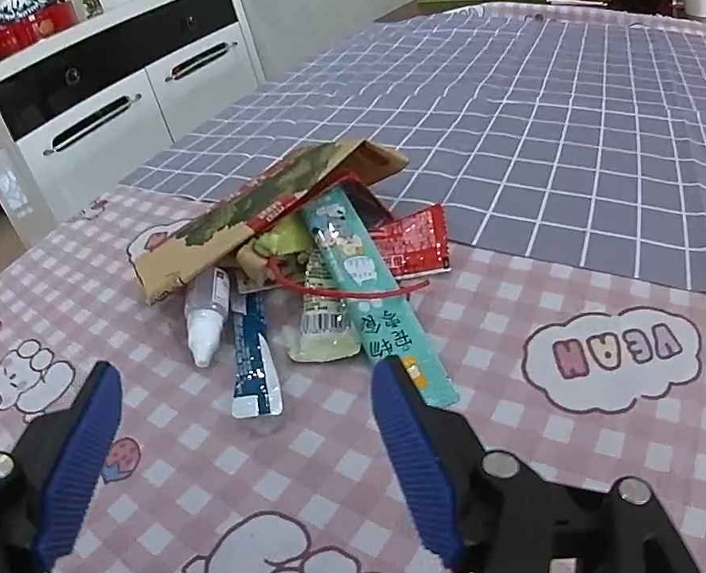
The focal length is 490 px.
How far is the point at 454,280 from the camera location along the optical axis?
0.271 metres

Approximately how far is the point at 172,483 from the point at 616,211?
0.982 feet

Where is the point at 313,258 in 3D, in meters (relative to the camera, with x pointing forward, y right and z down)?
(0.271, -0.022, -0.015)

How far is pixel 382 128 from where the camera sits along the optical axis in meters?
0.439

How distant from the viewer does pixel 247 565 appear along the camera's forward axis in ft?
0.539

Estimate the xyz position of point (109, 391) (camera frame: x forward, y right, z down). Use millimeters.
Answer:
(101, -54, 25)

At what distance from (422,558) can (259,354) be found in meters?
0.124

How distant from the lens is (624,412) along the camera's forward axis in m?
0.187

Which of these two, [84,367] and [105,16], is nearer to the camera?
[84,367]

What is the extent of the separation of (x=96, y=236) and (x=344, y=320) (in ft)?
0.840

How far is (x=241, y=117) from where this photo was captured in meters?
0.535

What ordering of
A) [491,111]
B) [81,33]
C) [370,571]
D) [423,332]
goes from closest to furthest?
[370,571], [423,332], [491,111], [81,33]

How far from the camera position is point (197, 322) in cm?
25.2

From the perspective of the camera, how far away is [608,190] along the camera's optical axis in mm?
307

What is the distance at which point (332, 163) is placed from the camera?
0.274 m

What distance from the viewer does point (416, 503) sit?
8.9cm

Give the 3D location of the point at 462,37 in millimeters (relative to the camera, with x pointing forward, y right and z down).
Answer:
(636, 174, -349)

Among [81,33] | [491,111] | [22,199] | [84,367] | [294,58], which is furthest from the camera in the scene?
[294,58]

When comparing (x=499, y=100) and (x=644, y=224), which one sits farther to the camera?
(x=499, y=100)

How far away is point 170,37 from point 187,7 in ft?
0.412

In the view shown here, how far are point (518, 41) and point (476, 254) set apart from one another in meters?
0.470

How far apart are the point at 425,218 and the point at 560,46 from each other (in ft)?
1.492

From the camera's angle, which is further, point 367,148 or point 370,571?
point 367,148
